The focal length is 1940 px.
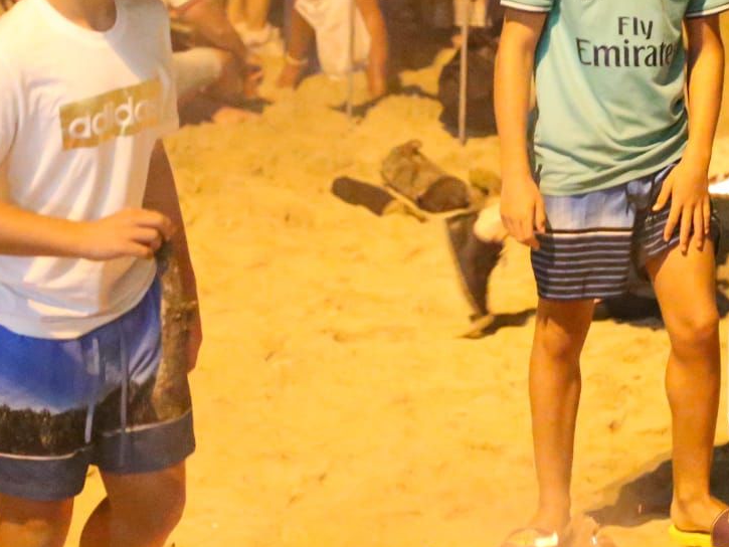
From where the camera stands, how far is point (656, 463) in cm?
606

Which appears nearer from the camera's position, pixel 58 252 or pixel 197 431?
pixel 58 252

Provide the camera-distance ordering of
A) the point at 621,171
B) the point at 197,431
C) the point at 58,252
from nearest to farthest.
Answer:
the point at 58,252, the point at 621,171, the point at 197,431

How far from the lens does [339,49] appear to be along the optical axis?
395 inches

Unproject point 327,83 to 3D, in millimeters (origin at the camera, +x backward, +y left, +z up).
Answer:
(-10102, 189, 981)

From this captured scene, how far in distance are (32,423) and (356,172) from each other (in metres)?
5.06

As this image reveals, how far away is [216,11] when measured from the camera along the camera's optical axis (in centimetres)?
969

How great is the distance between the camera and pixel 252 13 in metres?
10.5

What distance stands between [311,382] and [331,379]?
0.07 m

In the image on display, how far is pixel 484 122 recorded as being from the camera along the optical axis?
30.8 feet

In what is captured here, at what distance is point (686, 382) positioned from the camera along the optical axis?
5.25 metres

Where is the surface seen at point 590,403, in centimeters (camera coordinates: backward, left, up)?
(-654, -77, -44)

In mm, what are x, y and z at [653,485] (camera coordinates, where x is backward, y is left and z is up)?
(-5907, -885, -652)

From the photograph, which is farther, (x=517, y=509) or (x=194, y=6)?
(x=194, y=6)

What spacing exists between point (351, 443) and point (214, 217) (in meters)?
2.35

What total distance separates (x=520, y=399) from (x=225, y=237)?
2021 millimetres

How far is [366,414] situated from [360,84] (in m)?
3.77

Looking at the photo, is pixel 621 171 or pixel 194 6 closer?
pixel 621 171

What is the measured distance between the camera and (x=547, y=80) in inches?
200

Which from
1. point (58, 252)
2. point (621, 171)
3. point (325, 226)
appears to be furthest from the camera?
point (325, 226)

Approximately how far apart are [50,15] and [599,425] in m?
3.05

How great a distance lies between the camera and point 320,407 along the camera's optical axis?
6.60 meters

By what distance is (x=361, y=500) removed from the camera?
19.3 feet
